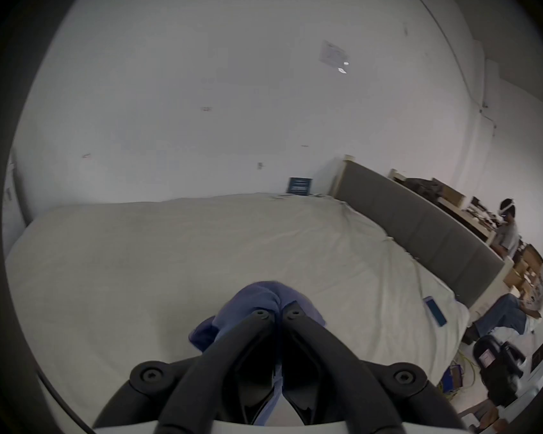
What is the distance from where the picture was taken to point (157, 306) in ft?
1.187

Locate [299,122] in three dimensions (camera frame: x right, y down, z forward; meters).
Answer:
(0.157, -0.554, 0.959)

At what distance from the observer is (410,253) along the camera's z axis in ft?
2.344

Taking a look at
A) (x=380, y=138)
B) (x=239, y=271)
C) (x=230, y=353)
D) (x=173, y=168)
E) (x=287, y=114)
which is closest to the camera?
(x=230, y=353)

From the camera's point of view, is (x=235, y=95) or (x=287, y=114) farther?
(x=287, y=114)

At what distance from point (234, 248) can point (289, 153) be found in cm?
69.5

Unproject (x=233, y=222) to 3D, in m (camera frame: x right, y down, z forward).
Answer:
(-0.159, 0.024, 0.754)

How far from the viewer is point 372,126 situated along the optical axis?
1.172m

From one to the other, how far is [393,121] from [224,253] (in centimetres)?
168.9

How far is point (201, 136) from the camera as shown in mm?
802

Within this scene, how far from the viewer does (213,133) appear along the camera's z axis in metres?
0.819

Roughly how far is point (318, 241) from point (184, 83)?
0.940 meters

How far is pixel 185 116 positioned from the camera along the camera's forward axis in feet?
2.354

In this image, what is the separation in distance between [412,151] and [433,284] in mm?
1676

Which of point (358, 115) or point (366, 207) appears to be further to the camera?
point (358, 115)

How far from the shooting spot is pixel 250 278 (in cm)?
51.2

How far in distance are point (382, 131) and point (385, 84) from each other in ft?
1.333

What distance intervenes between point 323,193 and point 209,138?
0.888 metres

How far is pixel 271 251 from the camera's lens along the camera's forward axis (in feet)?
2.093

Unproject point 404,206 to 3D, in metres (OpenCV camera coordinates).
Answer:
(0.676, -0.060, 0.761)

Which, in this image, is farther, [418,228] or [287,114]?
[287,114]

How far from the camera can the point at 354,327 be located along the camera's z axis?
416 mm

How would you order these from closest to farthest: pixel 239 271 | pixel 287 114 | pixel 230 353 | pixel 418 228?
pixel 230 353 < pixel 239 271 < pixel 418 228 < pixel 287 114
